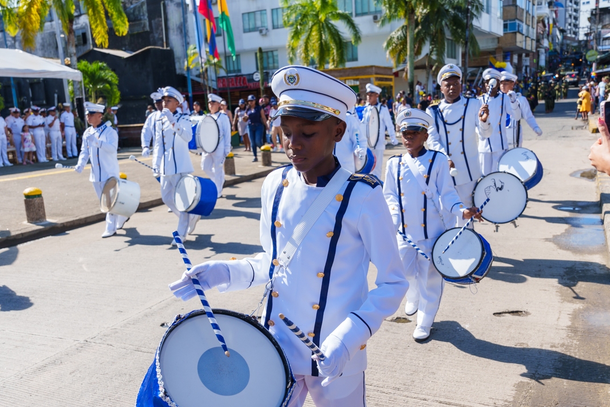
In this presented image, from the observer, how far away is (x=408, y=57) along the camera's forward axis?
3729cm

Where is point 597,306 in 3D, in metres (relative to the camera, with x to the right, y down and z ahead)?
(2.90, 1.02, 5.72)

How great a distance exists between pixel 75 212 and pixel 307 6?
30.9m

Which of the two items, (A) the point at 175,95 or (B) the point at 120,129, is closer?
(A) the point at 175,95

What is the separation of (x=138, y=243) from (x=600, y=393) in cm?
688

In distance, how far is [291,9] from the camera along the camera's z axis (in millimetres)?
39943

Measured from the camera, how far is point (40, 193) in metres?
10.3

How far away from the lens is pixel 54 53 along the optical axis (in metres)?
50.6

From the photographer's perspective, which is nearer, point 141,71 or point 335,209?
point 335,209

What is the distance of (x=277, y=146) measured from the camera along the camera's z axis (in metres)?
23.4

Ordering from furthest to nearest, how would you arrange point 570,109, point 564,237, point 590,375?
point 570,109
point 564,237
point 590,375

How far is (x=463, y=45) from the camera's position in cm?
4395

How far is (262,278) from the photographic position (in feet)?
8.54

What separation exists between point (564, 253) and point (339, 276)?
6075 millimetres

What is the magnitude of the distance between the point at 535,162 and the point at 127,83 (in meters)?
38.2

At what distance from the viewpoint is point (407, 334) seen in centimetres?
529

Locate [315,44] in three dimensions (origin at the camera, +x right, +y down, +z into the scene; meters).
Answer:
(0.66, -10.50, 39.01)

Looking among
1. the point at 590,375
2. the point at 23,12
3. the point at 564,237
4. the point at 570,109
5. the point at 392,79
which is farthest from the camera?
the point at 392,79

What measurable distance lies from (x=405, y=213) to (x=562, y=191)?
7733 millimetres

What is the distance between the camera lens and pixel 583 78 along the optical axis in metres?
70.2

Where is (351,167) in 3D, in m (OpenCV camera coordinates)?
(0.79, -0.61, 9.88)

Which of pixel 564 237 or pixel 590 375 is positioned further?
pixel 564 237

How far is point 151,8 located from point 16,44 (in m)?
12.7
